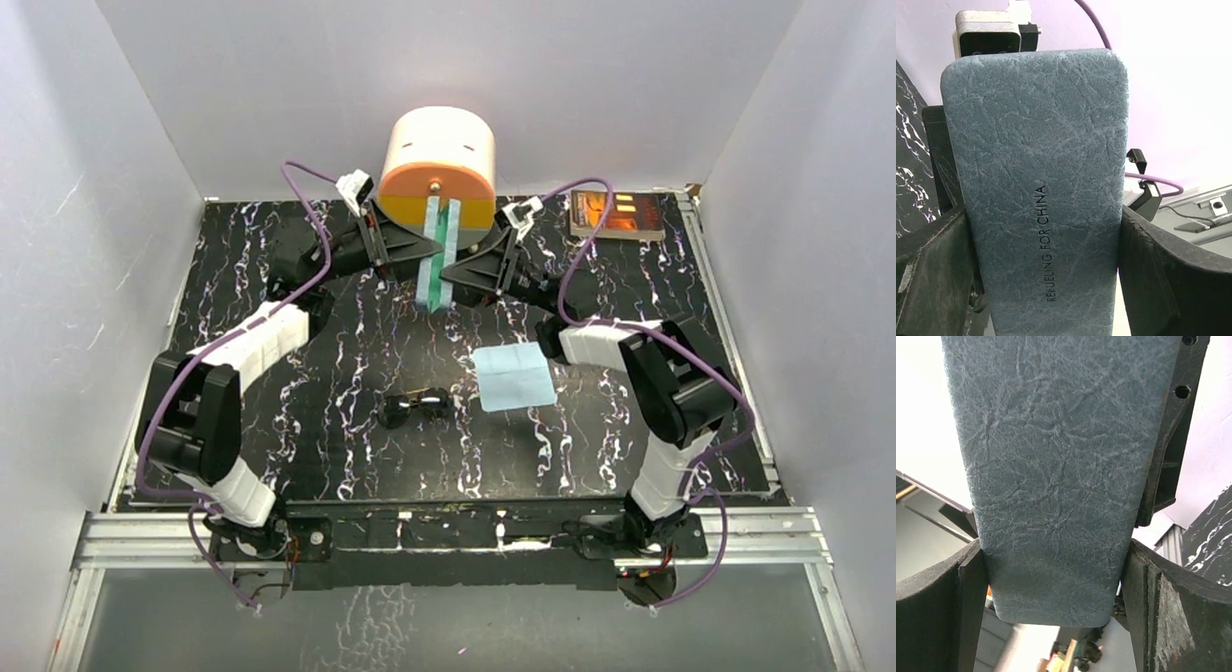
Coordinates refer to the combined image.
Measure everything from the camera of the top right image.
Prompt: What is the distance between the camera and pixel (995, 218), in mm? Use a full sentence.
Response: Pixel (995, 218) lies at roughly 114 mm from the camera.

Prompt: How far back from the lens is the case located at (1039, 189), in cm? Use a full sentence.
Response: Looking through the camera, the case located at (1039, 189) is about 11.1 cm away.

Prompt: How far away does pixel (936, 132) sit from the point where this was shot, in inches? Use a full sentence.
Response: The distance between the lens and pixel (936, 132) is 6.8 in.

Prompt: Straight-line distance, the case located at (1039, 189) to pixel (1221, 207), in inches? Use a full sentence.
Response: The case located at (1039, 189) and pixel (1221, 207) sit about 36.0 in from each other.

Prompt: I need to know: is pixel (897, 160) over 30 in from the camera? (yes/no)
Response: No

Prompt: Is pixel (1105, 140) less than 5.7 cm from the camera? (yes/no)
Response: No

